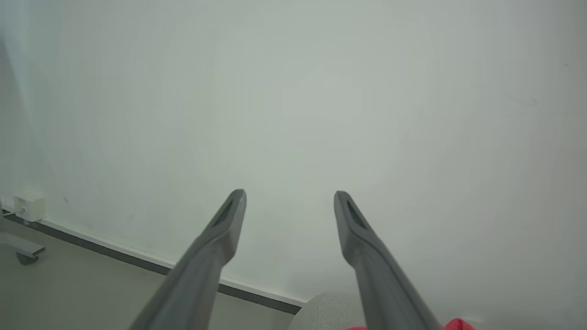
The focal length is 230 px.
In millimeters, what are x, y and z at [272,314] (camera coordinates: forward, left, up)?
(780, 71, -460)

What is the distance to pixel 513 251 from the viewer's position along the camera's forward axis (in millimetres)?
624

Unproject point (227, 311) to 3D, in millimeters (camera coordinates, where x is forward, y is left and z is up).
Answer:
(748, 219, -433)

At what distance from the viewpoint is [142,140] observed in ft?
2.221

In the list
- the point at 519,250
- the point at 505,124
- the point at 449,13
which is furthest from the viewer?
the point at 519,250

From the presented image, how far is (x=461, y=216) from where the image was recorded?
0.619m

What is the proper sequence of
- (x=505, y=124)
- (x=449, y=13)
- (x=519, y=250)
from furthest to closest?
1. (x=519, y=250)
2. (x=505, y=124)
3. (x=449, y=13)

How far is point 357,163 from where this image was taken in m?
0.617

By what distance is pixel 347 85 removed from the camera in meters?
0.566

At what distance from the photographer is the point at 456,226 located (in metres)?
0.628

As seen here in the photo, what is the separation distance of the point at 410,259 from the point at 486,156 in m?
0.350

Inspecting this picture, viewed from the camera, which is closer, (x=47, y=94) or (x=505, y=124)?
(x=505, y=124)

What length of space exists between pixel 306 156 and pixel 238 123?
0.210 metres

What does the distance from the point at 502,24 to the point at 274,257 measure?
85.4 centimetres

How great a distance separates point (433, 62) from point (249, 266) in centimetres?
78.6

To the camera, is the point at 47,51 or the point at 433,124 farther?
the point at 47,51

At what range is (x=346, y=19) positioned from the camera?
526 millimetres

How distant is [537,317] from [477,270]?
0.303m

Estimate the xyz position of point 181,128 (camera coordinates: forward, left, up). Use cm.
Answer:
(65.1, 32.4, 15.9)

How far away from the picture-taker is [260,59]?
57.5 cm

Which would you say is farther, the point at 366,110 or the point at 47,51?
the point at 47,51

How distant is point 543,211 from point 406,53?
1.879 ft

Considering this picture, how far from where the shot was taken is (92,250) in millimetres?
821
